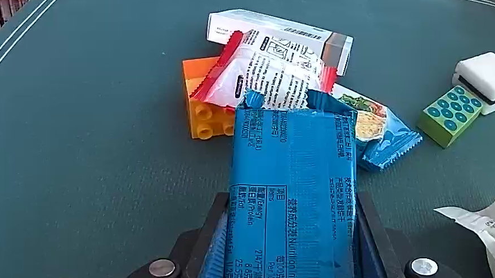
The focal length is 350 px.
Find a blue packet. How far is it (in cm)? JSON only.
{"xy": [292, 252], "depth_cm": 9.8}
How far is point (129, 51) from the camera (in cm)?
25.7
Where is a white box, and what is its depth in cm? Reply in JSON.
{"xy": [329, 44], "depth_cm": 22.5}
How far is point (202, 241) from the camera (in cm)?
8.9
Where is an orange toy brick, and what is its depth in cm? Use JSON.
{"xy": [207, 118], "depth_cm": 18.9}
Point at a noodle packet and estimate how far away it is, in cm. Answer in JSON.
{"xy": [282, 69], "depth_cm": 17.7}
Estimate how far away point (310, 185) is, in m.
0.111
